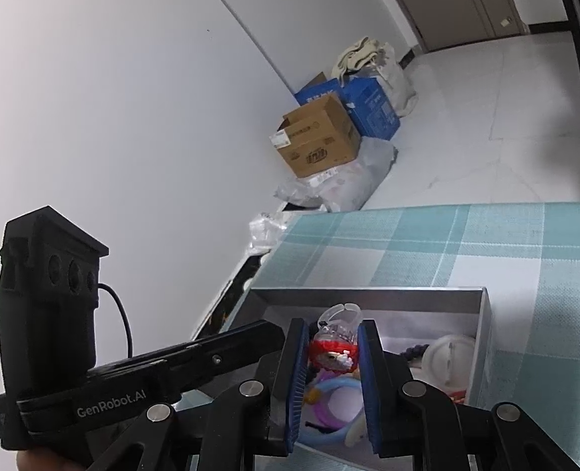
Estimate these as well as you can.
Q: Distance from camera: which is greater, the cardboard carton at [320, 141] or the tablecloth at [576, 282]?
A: It would be the cardboard carton.
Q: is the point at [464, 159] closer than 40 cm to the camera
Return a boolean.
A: False
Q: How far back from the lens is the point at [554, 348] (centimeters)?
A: I'd estimate 12.3 cm.
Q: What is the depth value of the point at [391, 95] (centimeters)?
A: The camera is 128.5 cm from the point at [391, 95].
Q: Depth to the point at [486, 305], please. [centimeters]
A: Estimated at 12.2 cm.
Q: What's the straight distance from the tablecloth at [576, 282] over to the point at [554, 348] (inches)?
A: Around 2.0 in, point to point.
